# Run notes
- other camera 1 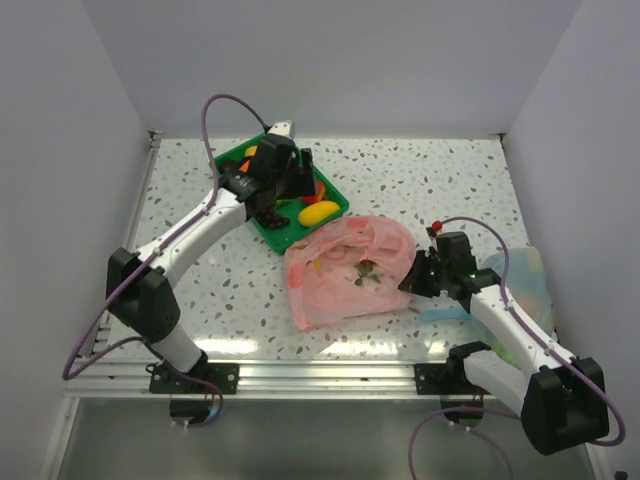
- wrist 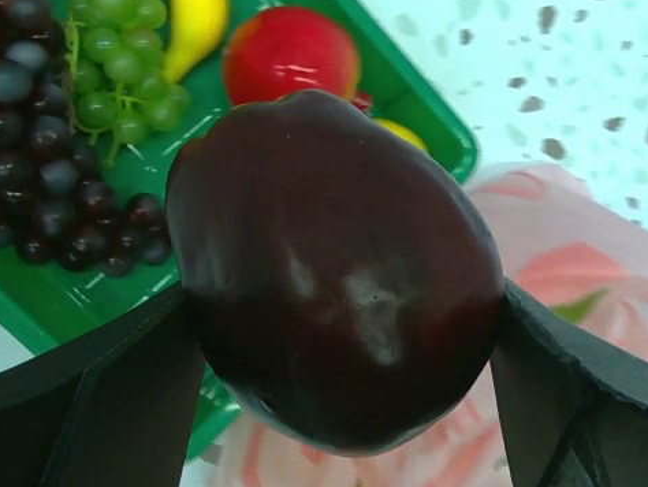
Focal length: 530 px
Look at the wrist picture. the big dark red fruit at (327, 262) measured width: 7 centimeters
